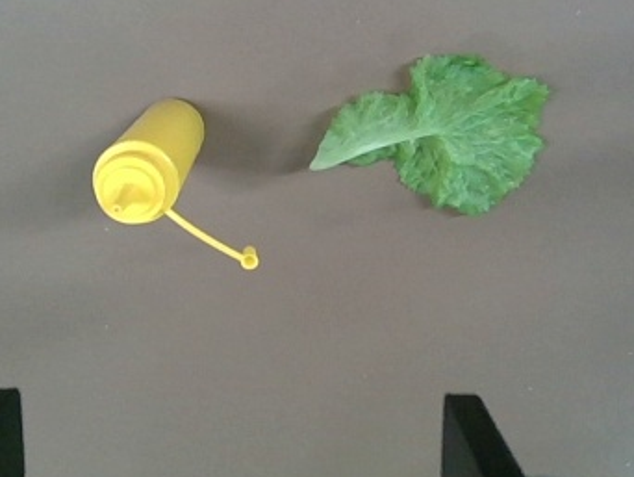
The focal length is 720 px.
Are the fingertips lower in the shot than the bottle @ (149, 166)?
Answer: yes
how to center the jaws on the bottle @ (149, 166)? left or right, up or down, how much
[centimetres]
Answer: 6.0 cm left, then 2.5 cm up
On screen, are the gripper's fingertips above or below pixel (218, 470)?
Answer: above
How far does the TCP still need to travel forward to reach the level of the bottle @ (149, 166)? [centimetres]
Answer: 22.4 cm
